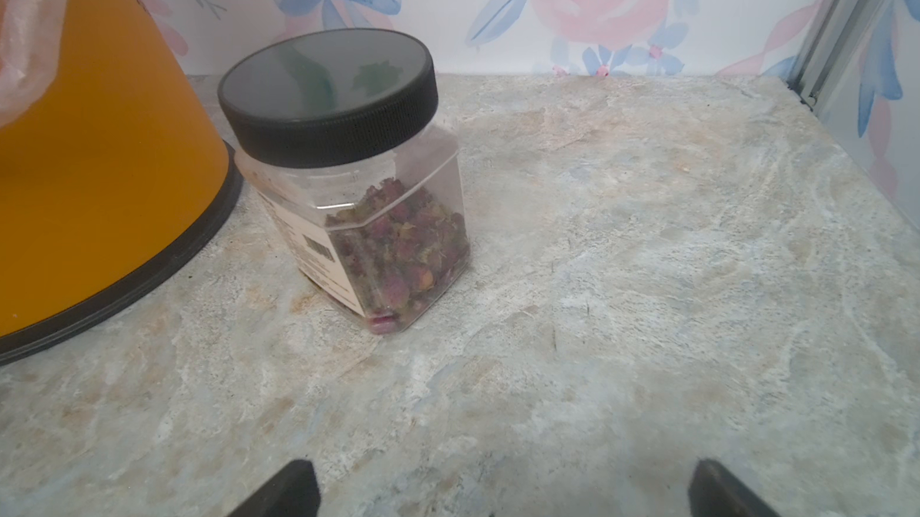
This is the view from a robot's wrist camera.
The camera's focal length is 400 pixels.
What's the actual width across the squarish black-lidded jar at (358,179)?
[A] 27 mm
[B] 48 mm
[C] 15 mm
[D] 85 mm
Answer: D
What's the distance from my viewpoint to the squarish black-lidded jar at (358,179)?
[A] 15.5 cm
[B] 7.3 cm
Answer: A
